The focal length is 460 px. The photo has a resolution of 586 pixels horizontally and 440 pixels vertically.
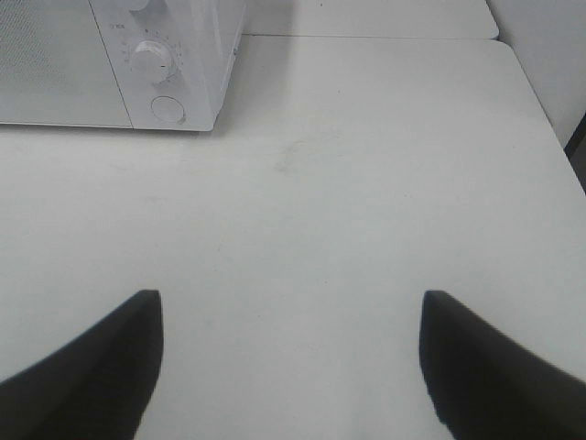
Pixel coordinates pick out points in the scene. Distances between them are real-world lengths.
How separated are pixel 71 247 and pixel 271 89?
314 millimetres

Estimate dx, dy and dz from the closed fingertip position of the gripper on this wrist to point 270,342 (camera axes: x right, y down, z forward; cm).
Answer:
(-1.8, 8.1, 24.8)

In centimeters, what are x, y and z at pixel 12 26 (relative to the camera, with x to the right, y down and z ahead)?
(-26.9, -16.9, 44.3)

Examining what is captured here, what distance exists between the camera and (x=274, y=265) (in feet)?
1.371

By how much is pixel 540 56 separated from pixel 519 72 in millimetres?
35

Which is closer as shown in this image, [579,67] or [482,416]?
[482,416]

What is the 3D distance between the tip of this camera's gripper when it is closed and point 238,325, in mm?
272

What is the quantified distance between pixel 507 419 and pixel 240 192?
413 mm

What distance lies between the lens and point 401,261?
1.377 ft

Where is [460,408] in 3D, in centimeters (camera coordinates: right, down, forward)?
(3.6, 4.4, 9.9)

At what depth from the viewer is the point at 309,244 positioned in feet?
1.421

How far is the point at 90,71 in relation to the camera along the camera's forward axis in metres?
0.475

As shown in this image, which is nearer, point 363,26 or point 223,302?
point 223,302

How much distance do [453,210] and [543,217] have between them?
0.086 metres

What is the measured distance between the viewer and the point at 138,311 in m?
0.100

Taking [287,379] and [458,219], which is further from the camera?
[458,219]

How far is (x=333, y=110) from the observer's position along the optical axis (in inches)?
22.64

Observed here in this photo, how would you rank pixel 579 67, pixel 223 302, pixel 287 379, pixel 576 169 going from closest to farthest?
1. pixel 287 379
2. pixel 223 302
3. pixel 579 67
4. pixel 576 169

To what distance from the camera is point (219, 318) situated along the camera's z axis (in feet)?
1.258

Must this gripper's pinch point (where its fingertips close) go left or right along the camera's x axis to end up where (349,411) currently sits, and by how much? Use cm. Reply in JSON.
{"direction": "right", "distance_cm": 4.0}

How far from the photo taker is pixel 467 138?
53.7cm

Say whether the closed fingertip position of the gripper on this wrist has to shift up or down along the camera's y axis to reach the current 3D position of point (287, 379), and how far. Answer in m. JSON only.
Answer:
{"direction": "down", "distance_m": 0.102}

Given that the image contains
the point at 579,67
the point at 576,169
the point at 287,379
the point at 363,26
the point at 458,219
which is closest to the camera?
the point at 287,379

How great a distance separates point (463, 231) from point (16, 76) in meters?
0.486

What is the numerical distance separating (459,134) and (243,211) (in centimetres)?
27.4

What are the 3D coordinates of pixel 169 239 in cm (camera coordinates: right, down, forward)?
(-11.8, 3.5, 44.0)

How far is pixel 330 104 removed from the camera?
58.4cm
